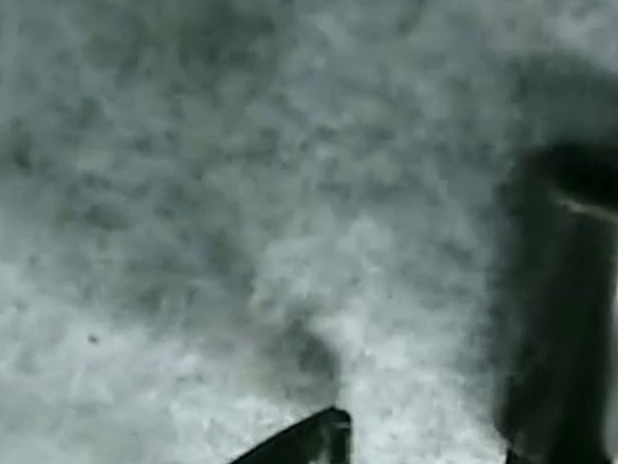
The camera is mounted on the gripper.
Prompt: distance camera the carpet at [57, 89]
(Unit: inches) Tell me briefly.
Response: Around 4.2 in.

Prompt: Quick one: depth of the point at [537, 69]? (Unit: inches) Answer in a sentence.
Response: The point at [537, 69] sits about 3.8 in away.

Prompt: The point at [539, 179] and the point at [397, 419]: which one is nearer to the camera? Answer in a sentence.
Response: The nearer one is the point at [539, 179].

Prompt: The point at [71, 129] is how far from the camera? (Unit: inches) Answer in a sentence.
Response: It's about 4.3 in away.

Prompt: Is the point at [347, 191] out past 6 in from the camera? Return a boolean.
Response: false

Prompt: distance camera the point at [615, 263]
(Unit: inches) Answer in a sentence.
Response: It's about 3.6 in away.

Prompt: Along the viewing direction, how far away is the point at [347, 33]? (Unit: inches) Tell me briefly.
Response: Roughly 3.8 in.

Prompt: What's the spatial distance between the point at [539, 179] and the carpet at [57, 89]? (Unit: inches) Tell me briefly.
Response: About 2.2 in apart.

